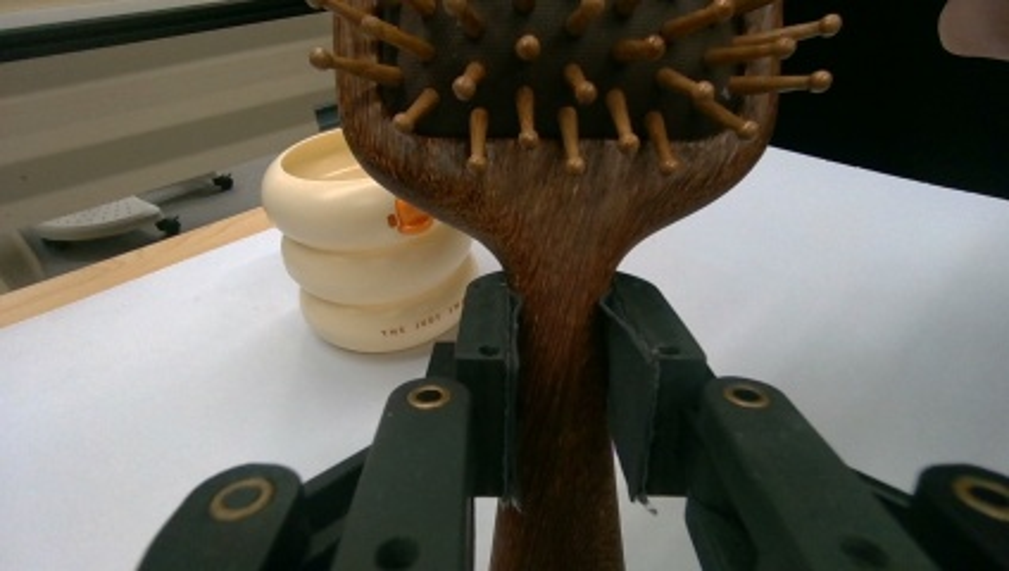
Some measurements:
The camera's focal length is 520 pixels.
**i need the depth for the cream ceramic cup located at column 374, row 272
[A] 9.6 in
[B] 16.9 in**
A

